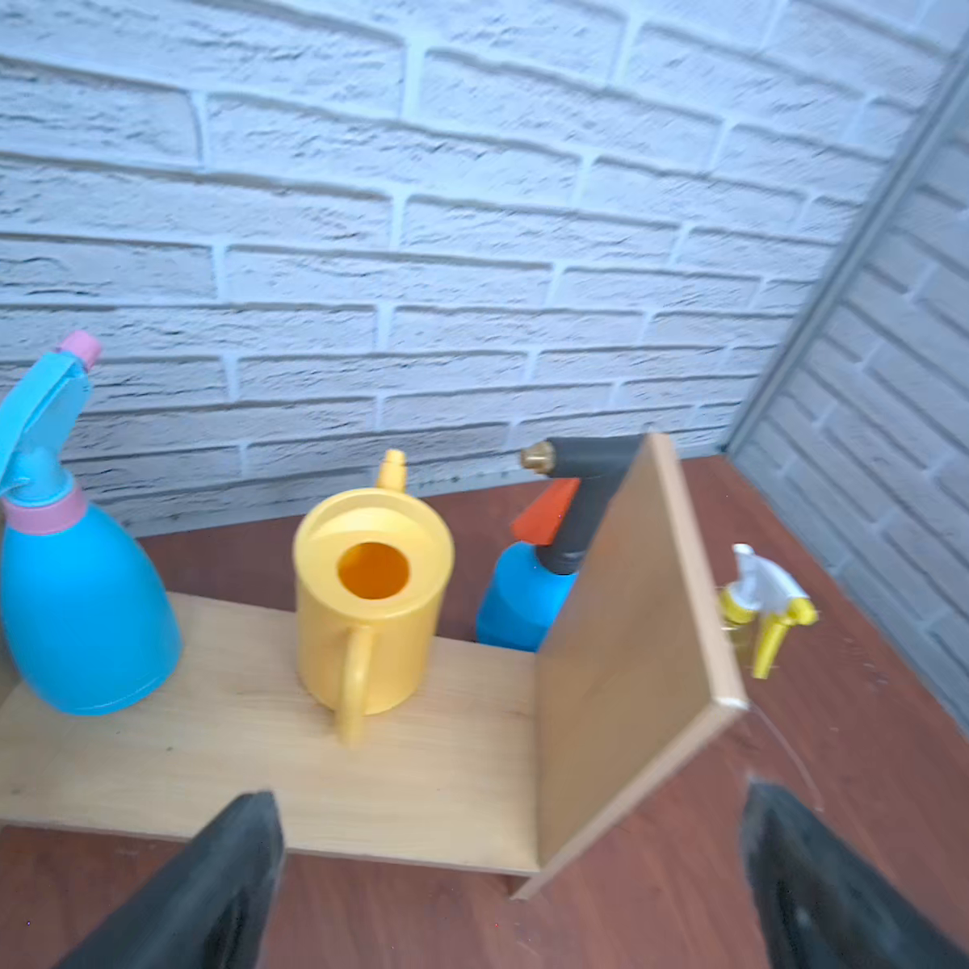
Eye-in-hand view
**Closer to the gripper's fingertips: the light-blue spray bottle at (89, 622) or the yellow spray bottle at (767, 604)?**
The light-blue spray bottle

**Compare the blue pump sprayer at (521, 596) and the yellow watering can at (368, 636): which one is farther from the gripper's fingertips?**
The blue pump sprayer

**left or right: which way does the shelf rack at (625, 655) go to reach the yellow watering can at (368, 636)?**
Left

